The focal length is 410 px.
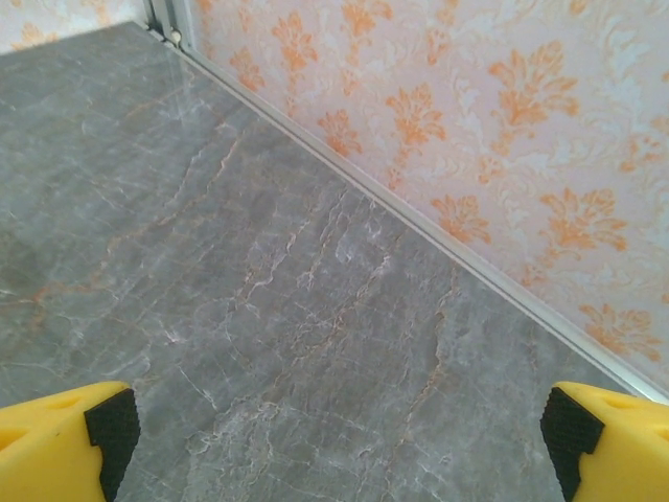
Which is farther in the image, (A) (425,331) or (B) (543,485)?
(A) (425,331)

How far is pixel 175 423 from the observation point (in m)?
0.199

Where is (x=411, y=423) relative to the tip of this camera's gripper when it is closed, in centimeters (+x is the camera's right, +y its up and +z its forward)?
(3.7, -5.6, 11.9)

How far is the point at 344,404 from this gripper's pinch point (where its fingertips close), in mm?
130

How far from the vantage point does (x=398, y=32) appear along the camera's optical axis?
28.6 centimetres

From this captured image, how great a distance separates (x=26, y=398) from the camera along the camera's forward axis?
198 millimetres

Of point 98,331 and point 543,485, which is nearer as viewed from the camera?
point 543,485

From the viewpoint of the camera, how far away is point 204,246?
264 mm

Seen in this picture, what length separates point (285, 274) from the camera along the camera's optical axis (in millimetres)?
258

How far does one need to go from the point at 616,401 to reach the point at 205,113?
0.346 m

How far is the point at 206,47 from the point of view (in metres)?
0.462

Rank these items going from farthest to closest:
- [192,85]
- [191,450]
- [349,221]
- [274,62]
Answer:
[274,62], [192,85], [349,221], [191,450]

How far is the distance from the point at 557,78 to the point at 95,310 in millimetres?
293

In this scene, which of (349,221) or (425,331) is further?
(349,221)

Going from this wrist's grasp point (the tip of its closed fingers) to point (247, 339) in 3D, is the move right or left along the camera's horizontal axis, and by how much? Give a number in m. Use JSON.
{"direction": "left", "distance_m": 0.052}

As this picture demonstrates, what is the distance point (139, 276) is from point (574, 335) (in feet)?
1.004

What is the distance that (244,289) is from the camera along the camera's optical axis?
9.77 inches

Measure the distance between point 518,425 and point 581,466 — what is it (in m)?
0.155

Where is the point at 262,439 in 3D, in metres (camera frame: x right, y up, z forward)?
(-0.037, -0.094, 0.199)

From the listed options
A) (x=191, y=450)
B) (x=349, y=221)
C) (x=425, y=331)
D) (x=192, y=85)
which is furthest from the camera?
(x=192, y=85)

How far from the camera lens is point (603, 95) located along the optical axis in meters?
0.218

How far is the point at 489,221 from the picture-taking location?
0.317 metres

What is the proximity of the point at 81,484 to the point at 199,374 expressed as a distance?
144mm

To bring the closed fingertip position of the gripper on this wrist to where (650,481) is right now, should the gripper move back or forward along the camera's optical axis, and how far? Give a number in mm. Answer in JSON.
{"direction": "back", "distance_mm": 30}

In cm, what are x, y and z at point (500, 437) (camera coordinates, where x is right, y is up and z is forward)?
(8.5, -10.0, 21.3)

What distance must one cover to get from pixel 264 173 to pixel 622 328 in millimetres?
281

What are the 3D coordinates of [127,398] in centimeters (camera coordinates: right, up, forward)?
(-4.7, -3.3, 8.9)
